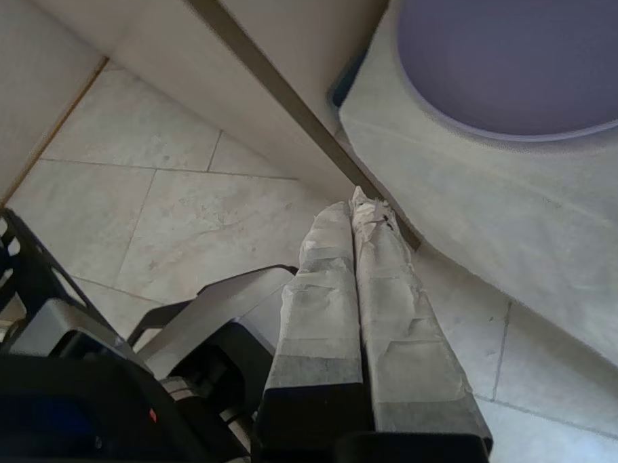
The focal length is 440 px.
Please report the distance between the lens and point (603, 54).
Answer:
26.0cm
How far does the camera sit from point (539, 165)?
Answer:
26.1cm
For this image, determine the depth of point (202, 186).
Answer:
109.6cm
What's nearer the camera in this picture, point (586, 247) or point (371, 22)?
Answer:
Point (586, 247)
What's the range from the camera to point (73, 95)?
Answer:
144.7cm
